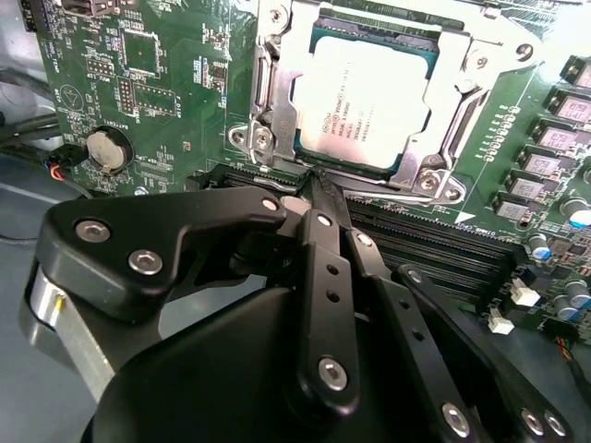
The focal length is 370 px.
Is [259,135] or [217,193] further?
[259,135]

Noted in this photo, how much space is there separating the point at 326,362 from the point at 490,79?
109 mm

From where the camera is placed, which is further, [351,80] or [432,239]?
[432,239]

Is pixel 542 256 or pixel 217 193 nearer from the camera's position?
pixel 217 193

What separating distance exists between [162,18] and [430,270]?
0.158 m

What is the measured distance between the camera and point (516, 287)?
6.02 inches

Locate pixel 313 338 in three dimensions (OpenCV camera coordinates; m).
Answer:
(0.004, 0.023, 0.070)

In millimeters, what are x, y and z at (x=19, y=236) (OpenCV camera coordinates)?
(-138, 9, 182)

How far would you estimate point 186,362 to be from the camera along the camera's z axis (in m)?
0.063

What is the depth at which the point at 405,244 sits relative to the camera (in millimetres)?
169

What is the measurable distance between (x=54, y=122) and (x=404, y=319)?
0.207m

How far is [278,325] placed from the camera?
7.9 cm

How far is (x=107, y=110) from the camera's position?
172 millimetres

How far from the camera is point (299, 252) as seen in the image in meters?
0.106

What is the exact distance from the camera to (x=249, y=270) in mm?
114

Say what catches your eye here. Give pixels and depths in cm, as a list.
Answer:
- cpu (365,97): 13.1 cm
- coin battery (106,148): 17.7 cm

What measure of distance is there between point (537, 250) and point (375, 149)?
0.261 ft

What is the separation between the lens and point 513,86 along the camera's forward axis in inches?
4.90
